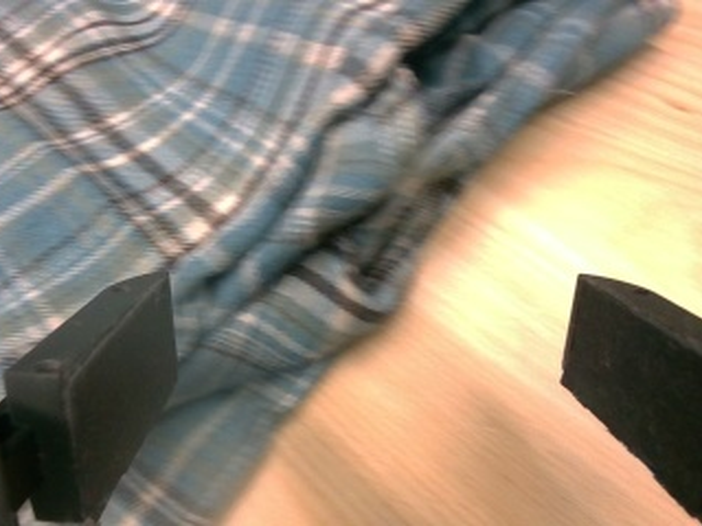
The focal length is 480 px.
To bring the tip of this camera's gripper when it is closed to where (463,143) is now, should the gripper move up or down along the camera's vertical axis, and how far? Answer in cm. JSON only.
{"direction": "up", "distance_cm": 4.1}

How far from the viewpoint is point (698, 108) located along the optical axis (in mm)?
153

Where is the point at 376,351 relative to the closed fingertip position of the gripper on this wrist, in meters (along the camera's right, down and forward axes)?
(0.004, 0.017, 0.011)

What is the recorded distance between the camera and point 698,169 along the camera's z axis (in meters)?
0.14

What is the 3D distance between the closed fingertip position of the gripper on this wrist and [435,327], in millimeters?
25

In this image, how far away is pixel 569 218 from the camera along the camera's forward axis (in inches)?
5.44

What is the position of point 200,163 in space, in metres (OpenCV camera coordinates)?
(-0.048, -0.032, 0.148)

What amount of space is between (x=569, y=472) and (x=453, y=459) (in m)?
0.03

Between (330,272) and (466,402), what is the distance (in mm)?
47

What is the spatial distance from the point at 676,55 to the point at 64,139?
206 millimetres

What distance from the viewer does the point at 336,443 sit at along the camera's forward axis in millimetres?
114

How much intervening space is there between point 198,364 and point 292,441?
30 mm

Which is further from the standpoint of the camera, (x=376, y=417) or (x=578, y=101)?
(x=578, y=101)

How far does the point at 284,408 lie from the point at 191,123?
0.10m

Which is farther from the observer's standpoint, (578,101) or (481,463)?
(578,101)

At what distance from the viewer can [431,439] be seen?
0.367ft

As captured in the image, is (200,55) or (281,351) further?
(200,55)

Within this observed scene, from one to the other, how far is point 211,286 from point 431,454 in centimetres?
6.9

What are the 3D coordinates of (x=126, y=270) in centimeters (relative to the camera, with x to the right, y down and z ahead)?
(-6.5, 0.2, 13.4)

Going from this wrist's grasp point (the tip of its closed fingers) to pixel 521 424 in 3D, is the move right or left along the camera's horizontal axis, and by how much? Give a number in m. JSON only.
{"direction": "right", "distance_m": 0.036}

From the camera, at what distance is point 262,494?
11.0 cm

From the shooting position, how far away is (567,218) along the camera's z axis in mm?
138

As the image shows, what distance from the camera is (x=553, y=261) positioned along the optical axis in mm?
132

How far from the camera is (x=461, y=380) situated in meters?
0.12

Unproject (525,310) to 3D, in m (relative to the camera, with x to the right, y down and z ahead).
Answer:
(0.045, 0.012, 0.126)
